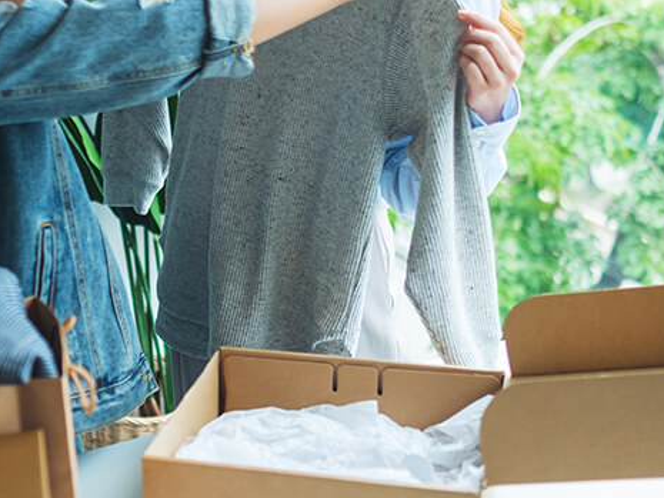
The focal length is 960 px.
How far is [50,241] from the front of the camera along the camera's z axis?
113 centimetres

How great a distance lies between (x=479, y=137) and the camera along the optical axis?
1.41m

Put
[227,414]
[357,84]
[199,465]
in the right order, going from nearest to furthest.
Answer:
1. [199,465]
2. [227,414]
3. [357,84]

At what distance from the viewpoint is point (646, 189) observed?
336cm

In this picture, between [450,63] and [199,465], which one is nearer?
[199,465]

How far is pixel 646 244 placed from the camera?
338cm

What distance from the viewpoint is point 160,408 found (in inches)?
91.4

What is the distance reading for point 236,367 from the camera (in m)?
1.21

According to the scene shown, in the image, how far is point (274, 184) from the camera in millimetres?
1452

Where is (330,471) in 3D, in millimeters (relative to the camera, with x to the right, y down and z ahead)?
(-2, 241, 1054)

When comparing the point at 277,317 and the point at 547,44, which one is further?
the point at 547,44

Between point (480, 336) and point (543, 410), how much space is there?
508mm

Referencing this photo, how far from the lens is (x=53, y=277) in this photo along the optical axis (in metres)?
1.13

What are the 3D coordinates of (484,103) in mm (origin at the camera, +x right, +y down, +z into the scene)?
(213, -204, 1344)

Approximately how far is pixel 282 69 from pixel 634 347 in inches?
26.8

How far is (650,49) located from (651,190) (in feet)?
1.58

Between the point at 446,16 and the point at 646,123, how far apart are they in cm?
224

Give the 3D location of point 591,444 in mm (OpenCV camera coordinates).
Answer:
(247, 186, 942)

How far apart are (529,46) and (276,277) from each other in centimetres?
237

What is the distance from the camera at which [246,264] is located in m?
1.49

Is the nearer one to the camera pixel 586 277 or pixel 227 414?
pixel 227 414

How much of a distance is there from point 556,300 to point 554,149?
2563 mm

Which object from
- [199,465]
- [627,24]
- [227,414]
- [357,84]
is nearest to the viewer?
[199,465]
